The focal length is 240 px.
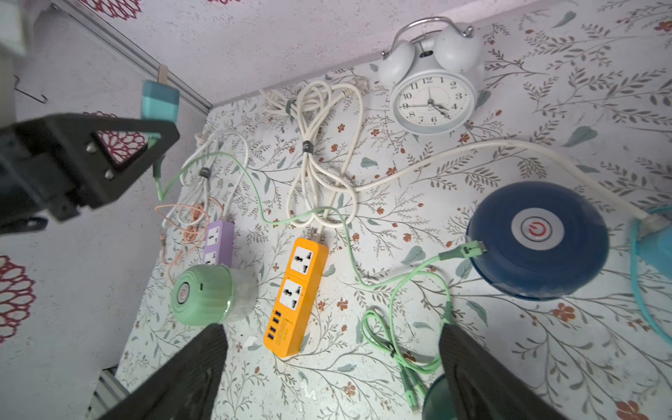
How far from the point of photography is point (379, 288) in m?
0.326

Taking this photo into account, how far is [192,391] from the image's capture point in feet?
0.256

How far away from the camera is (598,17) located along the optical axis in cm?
29.7

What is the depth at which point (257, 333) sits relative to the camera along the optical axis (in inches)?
15.86

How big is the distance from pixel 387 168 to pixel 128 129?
0.316m

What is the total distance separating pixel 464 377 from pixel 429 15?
0.521 meters

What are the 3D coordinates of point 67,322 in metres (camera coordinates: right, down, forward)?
(-0.617, 0.254, 0.544)

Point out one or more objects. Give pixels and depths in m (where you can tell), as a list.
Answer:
- navy blue grinder (538,240): 0.170 m
- light green cable (254,189)

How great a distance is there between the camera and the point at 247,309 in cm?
41.0

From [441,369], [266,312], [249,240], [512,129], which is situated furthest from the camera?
[249,240]

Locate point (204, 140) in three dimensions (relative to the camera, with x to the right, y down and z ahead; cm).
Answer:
(-36.4, -17.3, 66.6)

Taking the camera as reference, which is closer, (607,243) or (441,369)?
(607,243)

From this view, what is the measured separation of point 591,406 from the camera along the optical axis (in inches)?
8.17

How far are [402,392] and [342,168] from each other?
1.006 feet

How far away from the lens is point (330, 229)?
0.396 m

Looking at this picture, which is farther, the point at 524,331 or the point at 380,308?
the point at 380,308

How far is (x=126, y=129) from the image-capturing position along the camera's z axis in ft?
0.628

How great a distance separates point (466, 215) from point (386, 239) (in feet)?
0.351
